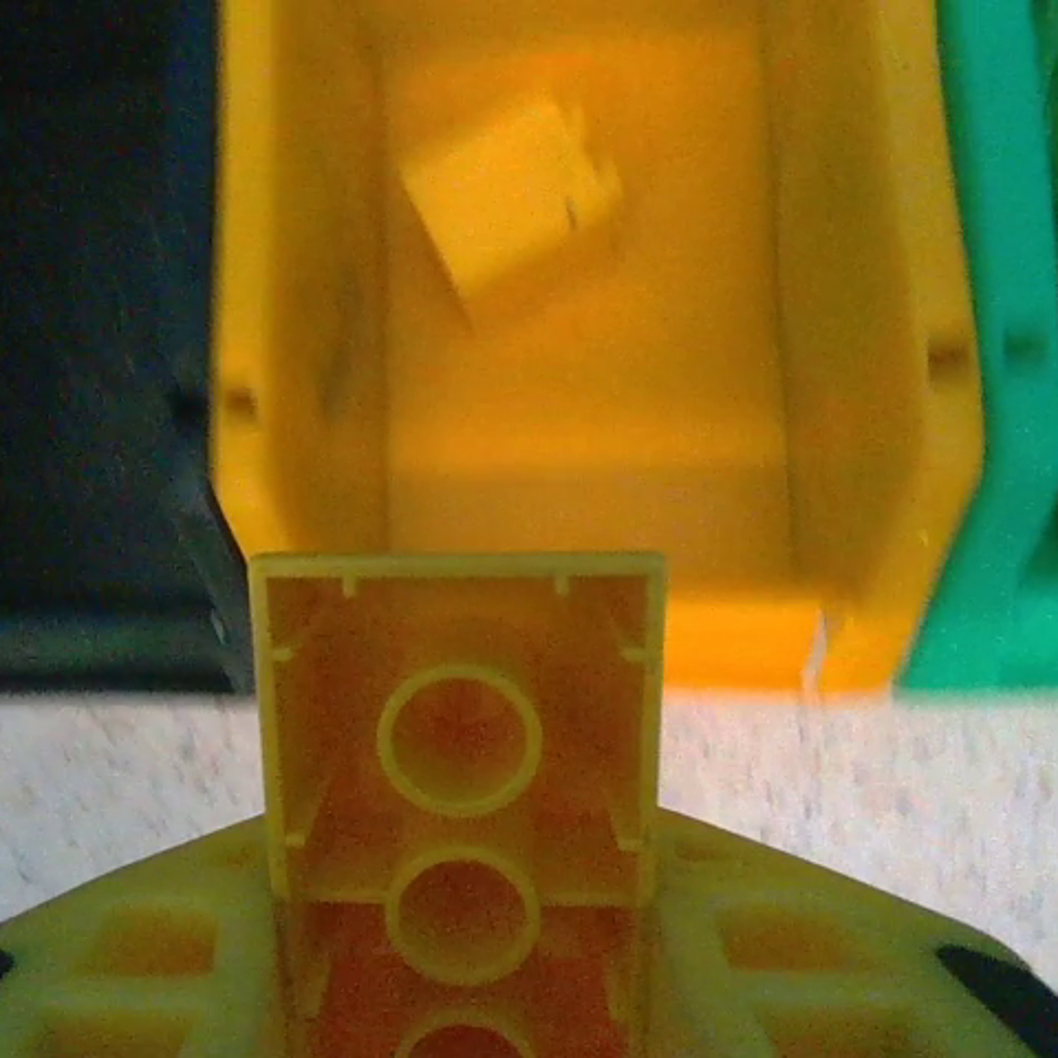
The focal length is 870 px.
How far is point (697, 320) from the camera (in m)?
0.21
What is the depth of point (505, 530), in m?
0.21
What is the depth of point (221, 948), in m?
0.06
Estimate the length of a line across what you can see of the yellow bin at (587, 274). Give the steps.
True size ≈ 12.3 cm
Edges: (214, 344), (975, 344)
Size in pixels = 975 - 214 = 761 px
